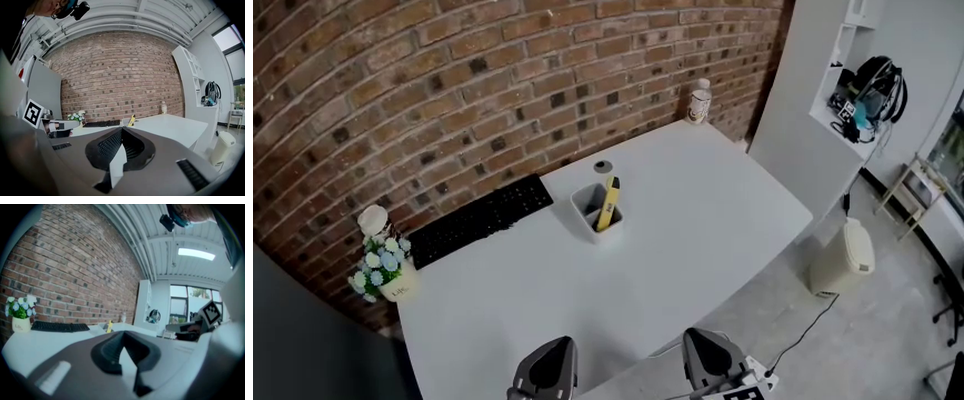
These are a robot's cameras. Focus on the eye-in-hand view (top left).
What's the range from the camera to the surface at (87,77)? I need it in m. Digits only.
0.703
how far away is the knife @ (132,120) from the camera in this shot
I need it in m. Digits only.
0.463
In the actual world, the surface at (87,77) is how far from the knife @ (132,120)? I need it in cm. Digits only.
78.3
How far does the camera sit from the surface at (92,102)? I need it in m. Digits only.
0.698
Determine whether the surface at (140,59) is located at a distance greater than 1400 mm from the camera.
no
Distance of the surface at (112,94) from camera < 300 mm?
no
